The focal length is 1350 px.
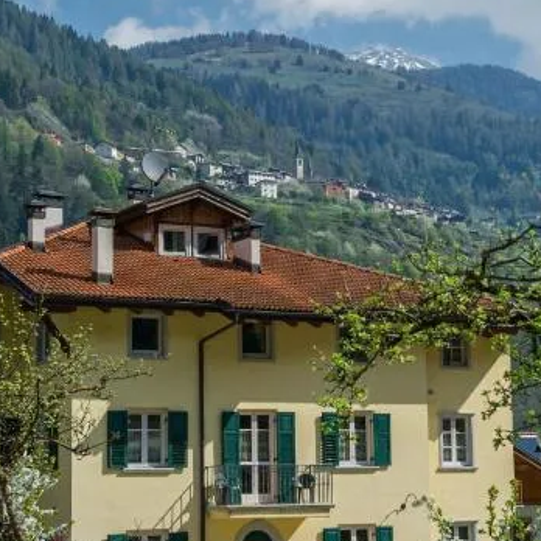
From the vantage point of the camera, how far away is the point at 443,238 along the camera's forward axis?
50.8 feet

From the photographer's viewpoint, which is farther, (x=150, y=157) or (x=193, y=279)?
(x=150, y=157)

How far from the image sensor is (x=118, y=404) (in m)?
33.9

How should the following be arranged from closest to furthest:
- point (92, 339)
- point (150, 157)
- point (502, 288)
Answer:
point (502, 288) → point (92, 339) → point (150, 157)

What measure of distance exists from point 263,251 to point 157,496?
907 cm

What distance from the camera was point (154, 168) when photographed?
4358 centimetres

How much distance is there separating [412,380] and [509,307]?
2437 centimetres

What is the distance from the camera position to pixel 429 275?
14.4m

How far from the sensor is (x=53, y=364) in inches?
914

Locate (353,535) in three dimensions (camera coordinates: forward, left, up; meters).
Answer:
(36.43, -2.25, -7.16)

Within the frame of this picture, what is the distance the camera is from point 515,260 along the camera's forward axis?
14.0 m

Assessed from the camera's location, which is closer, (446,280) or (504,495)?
(446,280)

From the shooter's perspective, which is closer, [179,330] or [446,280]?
[446,280]

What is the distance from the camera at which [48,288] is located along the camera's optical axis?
1292 inches

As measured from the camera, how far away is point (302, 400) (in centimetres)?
3612

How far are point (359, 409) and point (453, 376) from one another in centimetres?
361

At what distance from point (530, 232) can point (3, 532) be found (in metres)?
7.28

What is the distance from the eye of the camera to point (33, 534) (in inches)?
671

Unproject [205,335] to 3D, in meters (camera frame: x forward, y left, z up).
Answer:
(35.21, 1.67, -1.68)

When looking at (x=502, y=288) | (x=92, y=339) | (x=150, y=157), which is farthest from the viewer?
(x=150, y=157)

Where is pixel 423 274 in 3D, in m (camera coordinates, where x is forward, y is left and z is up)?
(14.41, -1.64, -0.04)

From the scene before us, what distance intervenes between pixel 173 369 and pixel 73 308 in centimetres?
312

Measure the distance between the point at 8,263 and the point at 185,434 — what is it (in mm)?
6174
